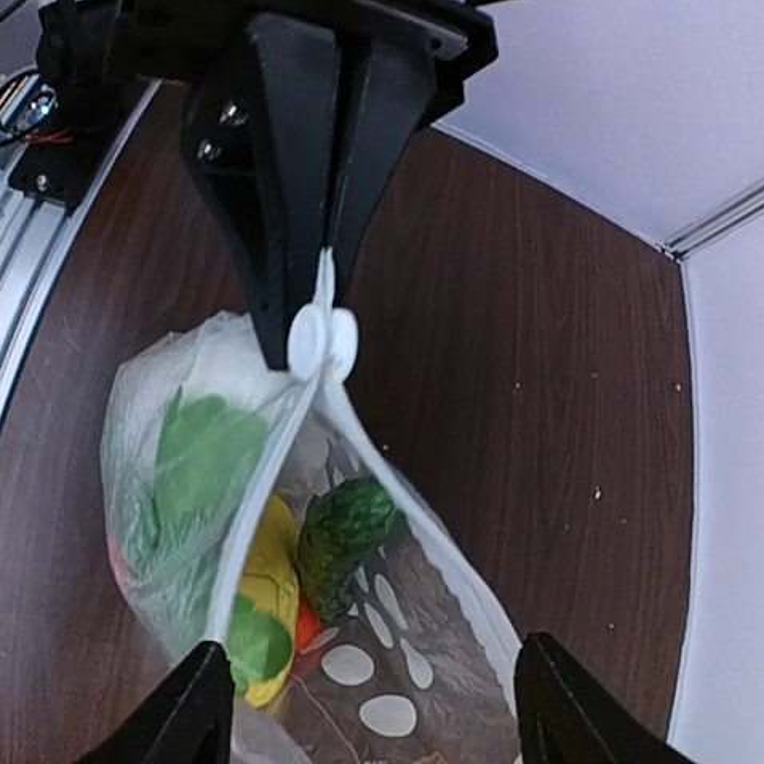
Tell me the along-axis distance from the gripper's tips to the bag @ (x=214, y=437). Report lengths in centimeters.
~5.9 centimeters

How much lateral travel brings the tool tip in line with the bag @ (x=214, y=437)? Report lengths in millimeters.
left by 42 millimeters

